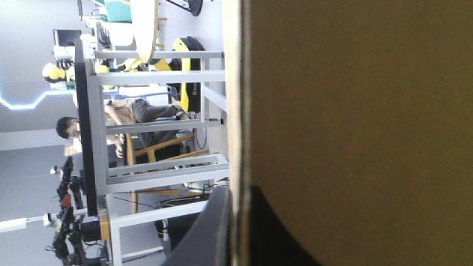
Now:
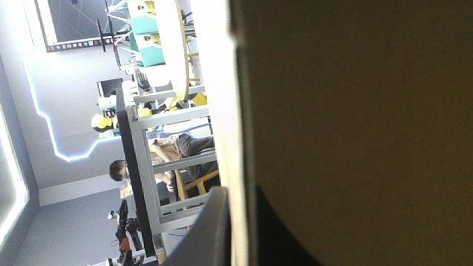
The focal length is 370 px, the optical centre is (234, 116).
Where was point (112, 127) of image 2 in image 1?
[65, 80]
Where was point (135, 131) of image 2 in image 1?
[91, 87]
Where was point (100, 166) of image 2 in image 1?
[46, 120]
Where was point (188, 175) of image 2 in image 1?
[139, 142]
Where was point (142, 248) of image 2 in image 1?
[83, 207]
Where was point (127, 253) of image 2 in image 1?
[67, 210]
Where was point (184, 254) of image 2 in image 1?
on the gripper
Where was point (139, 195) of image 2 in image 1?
[88, 154]
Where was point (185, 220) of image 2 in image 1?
[131, 185]
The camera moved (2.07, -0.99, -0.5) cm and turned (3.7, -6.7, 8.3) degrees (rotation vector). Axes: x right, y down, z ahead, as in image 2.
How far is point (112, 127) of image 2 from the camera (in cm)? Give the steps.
Same point in image 1: (65, 80)
Lens distortion: small
Without the rotation = (65, 80) rotated by (-3.7, 6.7, -8.3) degrees = (114, 126)
Shift in x = 114 − 112 = 2 px, too small to triangulate
Depth by eye ≈ 271.6 cm
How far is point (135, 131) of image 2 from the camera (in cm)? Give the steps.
Same point in image 1: (91, 87)
Lens distortion: small
Without the rotation = (91, 87) rotated by (-3.7, 6.7, -8.3) degrees = (138, 129)
Shift in x = 138 − 135 = 3 px, too small to triangulate
Depth by eye ≈ 163.5 cm
